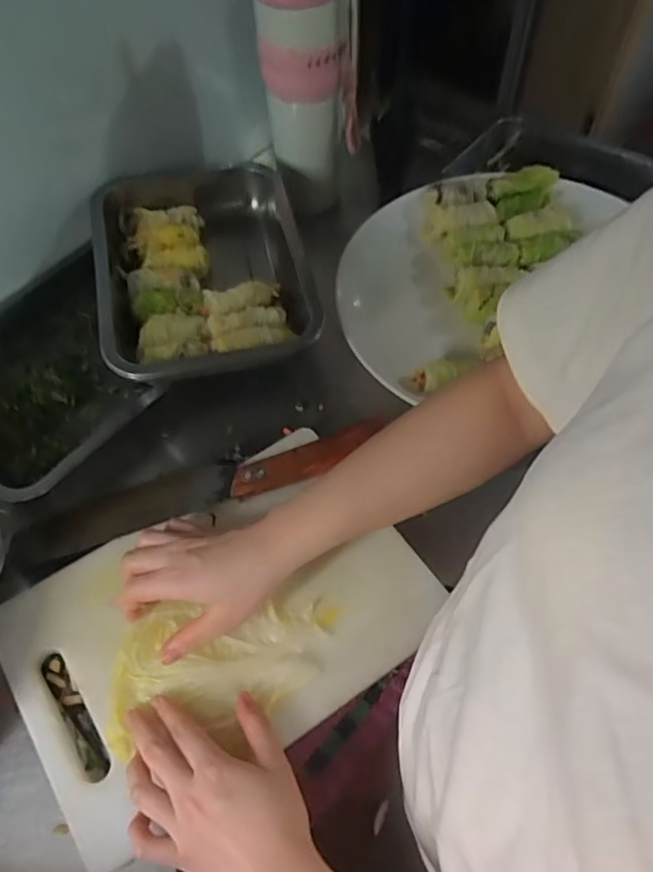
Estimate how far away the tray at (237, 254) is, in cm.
57.1
